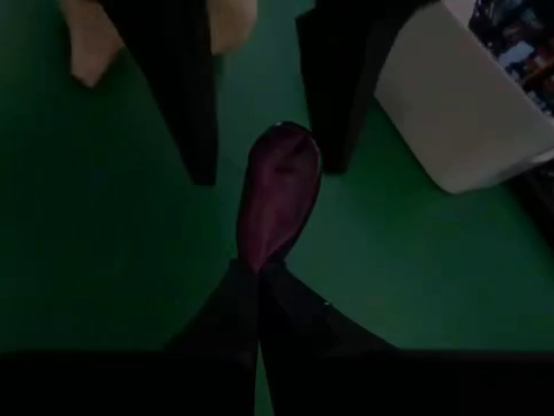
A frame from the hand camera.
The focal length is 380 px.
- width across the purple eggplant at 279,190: 2.2 cm
